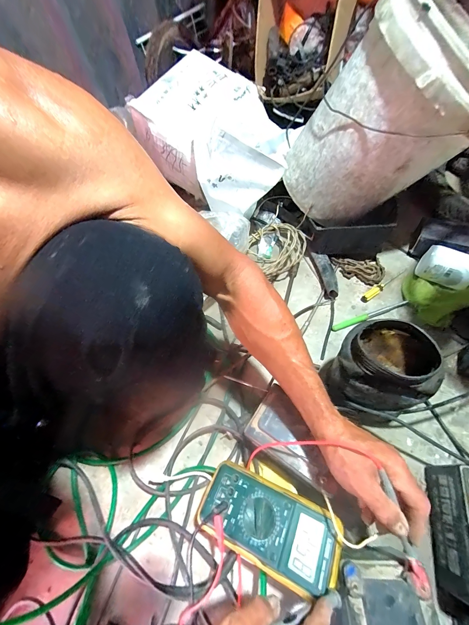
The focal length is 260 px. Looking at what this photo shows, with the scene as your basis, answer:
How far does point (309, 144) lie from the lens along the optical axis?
593mm

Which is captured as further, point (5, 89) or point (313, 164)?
point (313, 164)

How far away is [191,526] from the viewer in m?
0.42

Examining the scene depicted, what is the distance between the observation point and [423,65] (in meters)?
0.38

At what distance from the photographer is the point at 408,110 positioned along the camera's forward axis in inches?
16.57

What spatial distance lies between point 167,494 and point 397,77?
0.79m

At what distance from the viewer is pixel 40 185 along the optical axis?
17.7 centimetres

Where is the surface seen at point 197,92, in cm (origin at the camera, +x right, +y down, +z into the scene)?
(-11.2, -66.7, 77.4)

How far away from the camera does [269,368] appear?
1.181 ft

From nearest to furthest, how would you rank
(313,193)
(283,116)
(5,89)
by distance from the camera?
1. (5,89)
2. (313,193)
3. (283,116)

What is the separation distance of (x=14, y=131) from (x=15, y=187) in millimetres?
33

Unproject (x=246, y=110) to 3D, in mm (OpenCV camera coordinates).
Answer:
(37, -631, 799)

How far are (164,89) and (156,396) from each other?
872 millimetres

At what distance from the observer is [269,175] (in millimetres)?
628

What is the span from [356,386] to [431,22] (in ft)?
1.85

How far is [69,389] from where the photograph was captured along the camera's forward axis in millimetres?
543

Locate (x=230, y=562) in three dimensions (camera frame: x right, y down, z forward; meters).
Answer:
(-0.006, 0.359, 0.367)

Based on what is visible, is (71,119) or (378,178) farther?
(378,178)

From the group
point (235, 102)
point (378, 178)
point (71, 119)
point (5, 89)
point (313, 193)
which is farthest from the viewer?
point (235, 102)

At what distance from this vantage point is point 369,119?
47.0cm

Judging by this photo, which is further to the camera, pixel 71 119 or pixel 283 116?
pixel 283 116

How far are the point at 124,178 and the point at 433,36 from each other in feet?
1.74

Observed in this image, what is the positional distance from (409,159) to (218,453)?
0.66m
